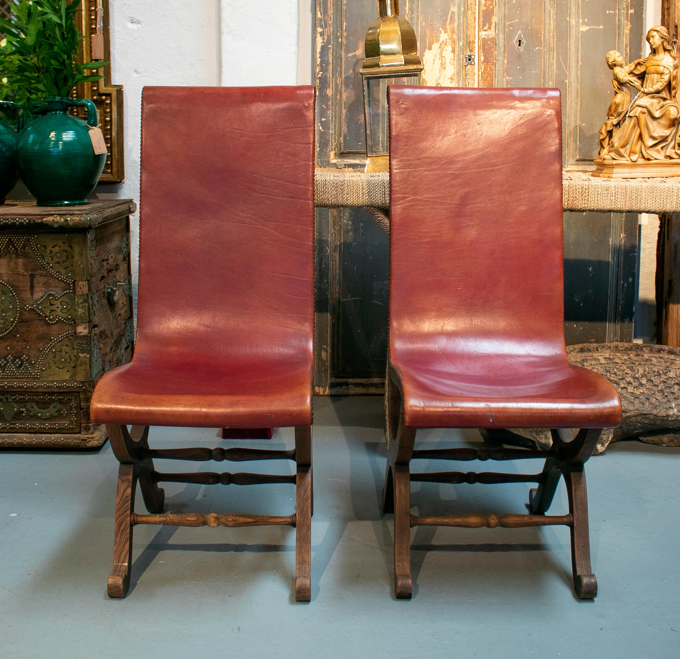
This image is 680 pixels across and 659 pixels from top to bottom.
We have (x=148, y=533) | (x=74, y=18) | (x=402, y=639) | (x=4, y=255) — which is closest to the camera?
(x=402, y=639)

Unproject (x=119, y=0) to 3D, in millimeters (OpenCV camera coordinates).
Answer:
(-876, -1307, 2736)

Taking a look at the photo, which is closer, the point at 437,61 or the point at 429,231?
the point at 429,231

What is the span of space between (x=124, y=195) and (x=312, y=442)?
1342 mm

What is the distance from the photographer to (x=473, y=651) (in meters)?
1.37

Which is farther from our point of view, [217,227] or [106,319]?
[106,319]

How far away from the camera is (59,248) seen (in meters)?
2.22

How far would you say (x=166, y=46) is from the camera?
2754mm

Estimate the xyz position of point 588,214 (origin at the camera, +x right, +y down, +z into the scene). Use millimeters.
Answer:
(1052, -486, 2912)

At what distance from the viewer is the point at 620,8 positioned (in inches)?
110

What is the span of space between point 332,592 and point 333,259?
161 centimetres

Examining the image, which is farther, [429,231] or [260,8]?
[260,8]

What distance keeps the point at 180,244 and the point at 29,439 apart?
0.97 meters

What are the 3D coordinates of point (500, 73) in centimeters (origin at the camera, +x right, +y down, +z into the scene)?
(66, -105, 281)

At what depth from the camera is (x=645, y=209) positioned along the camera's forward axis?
2.10 metres

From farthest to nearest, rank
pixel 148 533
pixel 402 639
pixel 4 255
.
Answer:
pixel 4 255 > pixel 148 533 > pixel 402 639

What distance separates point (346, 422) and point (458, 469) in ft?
1.72

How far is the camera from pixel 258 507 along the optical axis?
193 centimetres

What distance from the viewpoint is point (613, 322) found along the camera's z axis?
2982 mm

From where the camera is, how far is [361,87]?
279 cm

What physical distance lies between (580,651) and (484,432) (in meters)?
1.19

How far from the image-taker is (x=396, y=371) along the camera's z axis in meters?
1.60

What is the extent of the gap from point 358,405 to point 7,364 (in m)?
1.32
